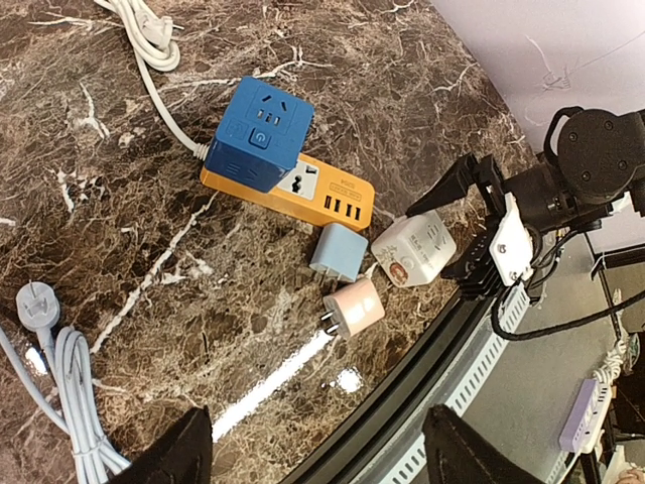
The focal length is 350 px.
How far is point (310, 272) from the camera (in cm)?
31.9
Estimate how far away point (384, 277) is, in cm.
35.4
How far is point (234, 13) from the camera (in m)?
0.340
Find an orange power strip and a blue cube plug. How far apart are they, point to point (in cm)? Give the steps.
Orange power strip: at (316, 194), depth ≈ 30.2 cm
Blue cube plug: at (260, 135), depth ≈ 22.1 cm
Gap across the image ≈ 4.7 cm
Depth gap = 30.2 - 22.1 = 8.1 cm
Total distance = √(gap across the image² + depth gap²) = √(4.7² + 8.1²) = 9.4 cm
